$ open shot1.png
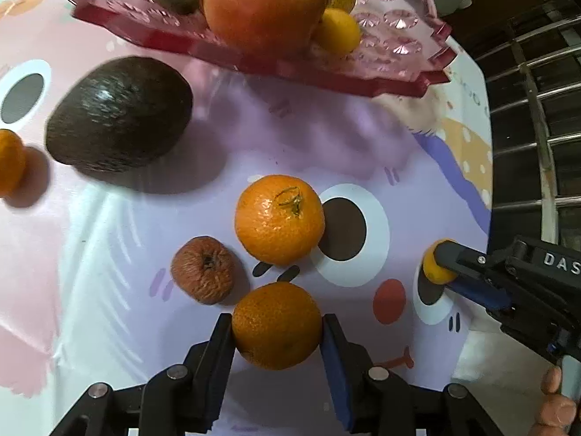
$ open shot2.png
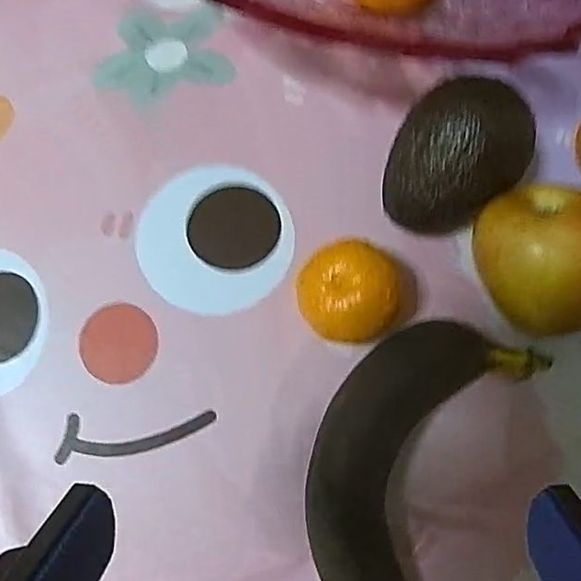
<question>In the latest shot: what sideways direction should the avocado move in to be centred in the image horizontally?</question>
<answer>left</answer>
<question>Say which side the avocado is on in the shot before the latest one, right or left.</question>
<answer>left</answer>
